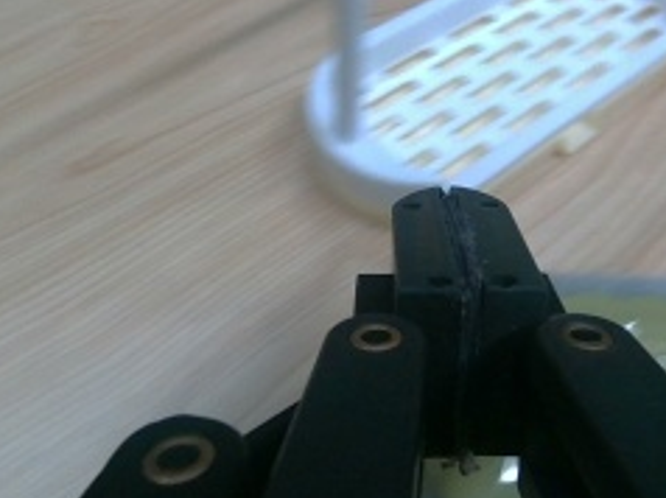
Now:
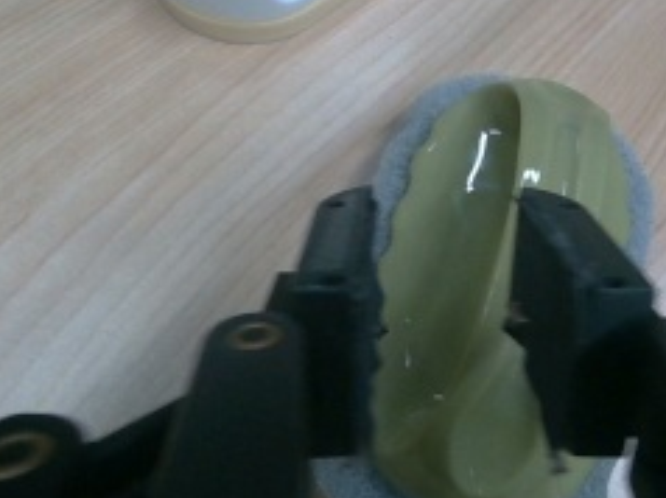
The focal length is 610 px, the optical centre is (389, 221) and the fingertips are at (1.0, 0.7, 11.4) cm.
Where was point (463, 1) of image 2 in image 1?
[629, 188]
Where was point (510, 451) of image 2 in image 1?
out of view
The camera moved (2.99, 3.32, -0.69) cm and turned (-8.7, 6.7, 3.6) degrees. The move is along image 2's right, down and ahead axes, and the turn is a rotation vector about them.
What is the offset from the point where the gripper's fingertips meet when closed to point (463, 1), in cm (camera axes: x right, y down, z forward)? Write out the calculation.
Same point in image 1: (629, 188)
Lens distortion: small
Corrected for the turn = (629, 188) rotated by (8.7, -6.7, -3.6) degrees = (549, 84)
Shift in x = 549 - 463 = 86 px
Pixels from centre = 549 - 389 = 160 px
Depth = (focal length × move right - pixels from centre × move ahead) / shift = (610 × 2.99 - 160 × (-0.69)) / 86 = (1823.9 - (-110.4)) / 86 = 1934.3 / 86 = 22.5 cm
Right of the camera = (x - centre x) × depth / focal length = (463 - 389) × 22.5 / 610 = 2.7 cm
Down from the camera = (y - centre y) × depth / focal length = (1 - 221) × 22.5 / 610 = -8.1 cm
Offset = (right, down, depth) - fingertips = (2.7, -8.1, 22.5) - (1.0, 0.7, 11.4) = (1.7, -8.8, 11.1) cm
Is that point where the fingertips would close? no
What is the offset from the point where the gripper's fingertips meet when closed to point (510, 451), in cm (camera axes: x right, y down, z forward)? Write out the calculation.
Same point in image 1: out of view, so can't triangulate
Estimated depth ≈ 12.5 cm
Right of the camera = (x - centre x) × depth / focal length = (510 - 389) × 12.5 / 610 = 2.5 cm
Down from the camera = (y - centre y) × depth / focal length = (451 - 221) × 12.5 / 610 = 4.7 cm
Offset = (right, down, depth) - fingertips = (2.5, 4.7, 12.5) - (1.0, 0.7, 11.4) = (1.5, 4.0, 1.1) cm
Is that point where the fingertips would close? no
